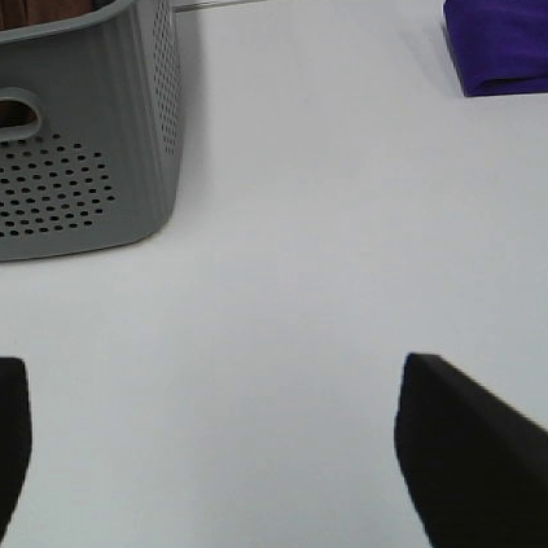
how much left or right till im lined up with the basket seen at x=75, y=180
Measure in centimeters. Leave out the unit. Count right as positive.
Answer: -8.5
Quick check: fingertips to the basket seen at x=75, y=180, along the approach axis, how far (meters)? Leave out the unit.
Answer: 0.301
